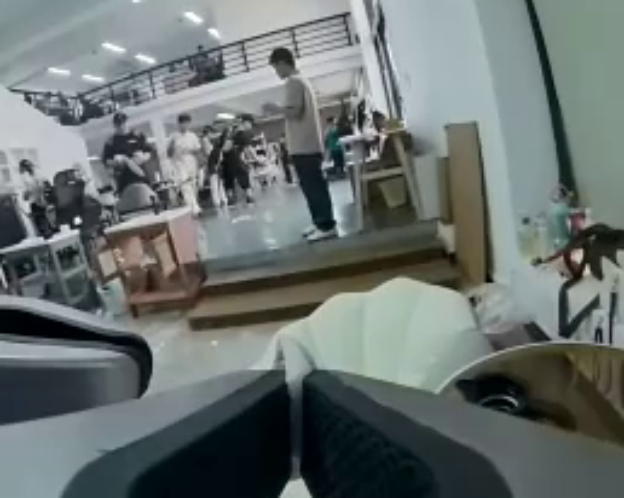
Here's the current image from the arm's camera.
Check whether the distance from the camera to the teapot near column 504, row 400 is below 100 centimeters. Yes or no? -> yes
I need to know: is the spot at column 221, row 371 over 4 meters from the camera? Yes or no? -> no
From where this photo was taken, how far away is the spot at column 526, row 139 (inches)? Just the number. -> 55.1
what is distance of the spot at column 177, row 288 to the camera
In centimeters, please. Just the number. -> 284.3
